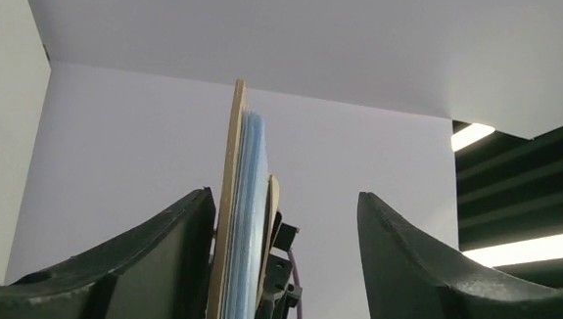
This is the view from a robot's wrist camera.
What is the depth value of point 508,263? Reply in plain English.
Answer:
About 228.8 centimetres from the camera.
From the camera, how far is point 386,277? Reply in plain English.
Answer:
Around 9.6 centimetres.
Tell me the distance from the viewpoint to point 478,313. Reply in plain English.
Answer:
About 4.6 centimetres from the camera.
